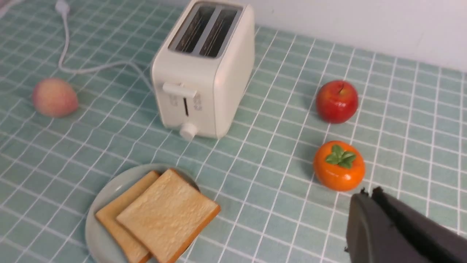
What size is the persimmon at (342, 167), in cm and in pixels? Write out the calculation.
Real span ~ 8.4 cm
Edge pixels: (314, 156), (363, 176)
Apparent span = sqrt((363 - 314)**2 + (176 - 156)**2) = 53 px
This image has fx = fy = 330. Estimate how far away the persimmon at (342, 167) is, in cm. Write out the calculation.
Distance from the camera = focal length * real span / apparent span = 330 * 8.4 / 53 = 52.3 cm
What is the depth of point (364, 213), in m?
0.094
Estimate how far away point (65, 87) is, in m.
0.678
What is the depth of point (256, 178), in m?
0.599
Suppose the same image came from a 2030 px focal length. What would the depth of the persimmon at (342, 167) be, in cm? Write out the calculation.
Distance from the camera = focal length * real span / apparent span = 2030 * 8.4 / 53 = 321.7 cm
